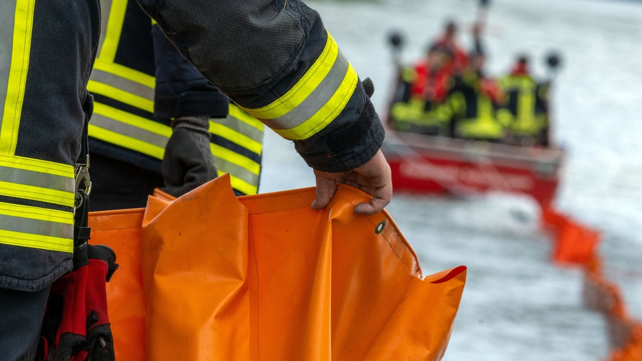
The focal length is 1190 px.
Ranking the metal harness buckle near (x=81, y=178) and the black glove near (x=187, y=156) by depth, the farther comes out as the black glove.
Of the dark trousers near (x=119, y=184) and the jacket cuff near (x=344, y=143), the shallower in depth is the jacket cuff.
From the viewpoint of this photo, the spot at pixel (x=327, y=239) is 221 centimetres away.
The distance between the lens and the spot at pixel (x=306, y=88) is 203 centimetres.
